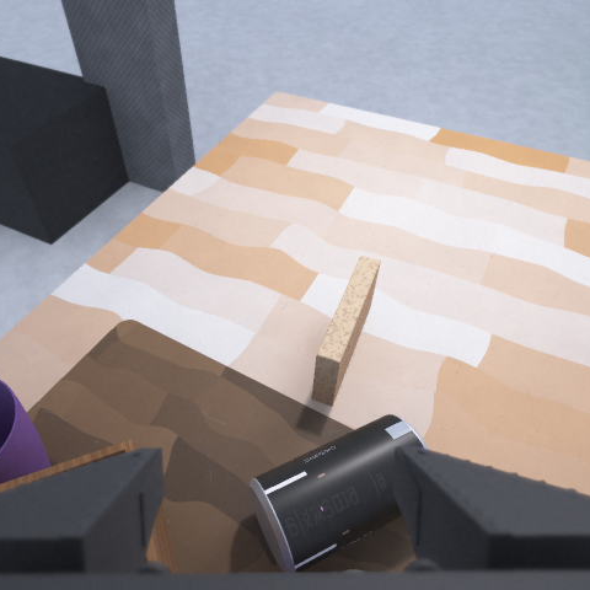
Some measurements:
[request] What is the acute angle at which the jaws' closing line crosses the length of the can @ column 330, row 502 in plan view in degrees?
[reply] 25°
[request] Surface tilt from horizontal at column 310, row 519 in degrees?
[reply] 28°
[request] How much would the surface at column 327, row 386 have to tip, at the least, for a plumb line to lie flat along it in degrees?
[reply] 0°
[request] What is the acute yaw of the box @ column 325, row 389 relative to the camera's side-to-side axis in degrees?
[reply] 69°
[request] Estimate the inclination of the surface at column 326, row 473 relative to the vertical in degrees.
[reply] 82°
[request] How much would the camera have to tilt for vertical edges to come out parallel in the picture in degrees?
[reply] 47°
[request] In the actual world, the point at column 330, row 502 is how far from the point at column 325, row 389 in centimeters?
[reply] 11.8 centimeters
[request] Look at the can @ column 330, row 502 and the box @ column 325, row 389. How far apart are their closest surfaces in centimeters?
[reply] 4.3 centimeters
